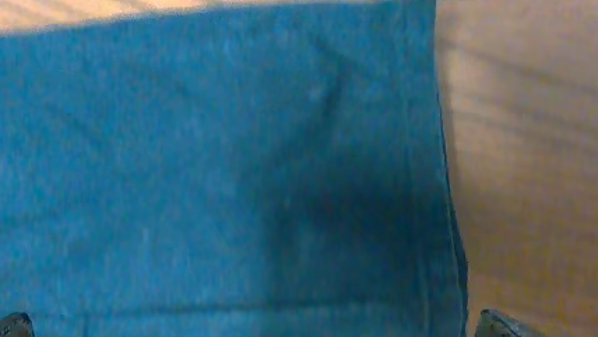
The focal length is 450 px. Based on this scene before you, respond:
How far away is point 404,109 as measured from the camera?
0.225m

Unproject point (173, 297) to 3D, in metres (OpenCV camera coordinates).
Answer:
(-0.057, 0.059, 0.200)

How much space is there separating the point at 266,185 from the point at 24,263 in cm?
12.4

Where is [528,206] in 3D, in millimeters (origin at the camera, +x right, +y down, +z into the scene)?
(100, 17, 209)

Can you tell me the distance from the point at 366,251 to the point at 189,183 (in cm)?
8.9

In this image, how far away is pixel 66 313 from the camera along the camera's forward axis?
0.198 m

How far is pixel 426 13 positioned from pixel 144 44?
149mm

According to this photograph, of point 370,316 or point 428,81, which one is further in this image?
point 428,81

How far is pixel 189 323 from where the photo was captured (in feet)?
0.642

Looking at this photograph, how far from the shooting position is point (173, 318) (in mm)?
197

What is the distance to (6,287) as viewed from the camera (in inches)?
7.98

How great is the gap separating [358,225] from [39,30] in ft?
0.687

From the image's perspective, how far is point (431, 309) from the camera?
7.71 inches

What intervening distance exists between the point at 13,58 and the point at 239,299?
0.188 metres

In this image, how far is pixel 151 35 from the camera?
0.800ft

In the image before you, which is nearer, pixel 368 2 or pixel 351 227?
pixel 351 227

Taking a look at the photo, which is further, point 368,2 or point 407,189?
point 368,2

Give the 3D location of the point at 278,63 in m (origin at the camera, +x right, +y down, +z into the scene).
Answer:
(-0.011, -0.054, 0.235)

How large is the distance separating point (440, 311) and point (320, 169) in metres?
0.080

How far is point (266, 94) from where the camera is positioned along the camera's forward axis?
23.0 centimetres

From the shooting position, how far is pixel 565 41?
23.3 cm

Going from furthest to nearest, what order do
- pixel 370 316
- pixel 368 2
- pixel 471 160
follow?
pixel 368 2
pixel 471 160
pixel 370 316

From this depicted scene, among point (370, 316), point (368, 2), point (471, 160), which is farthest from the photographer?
point (368, 2)
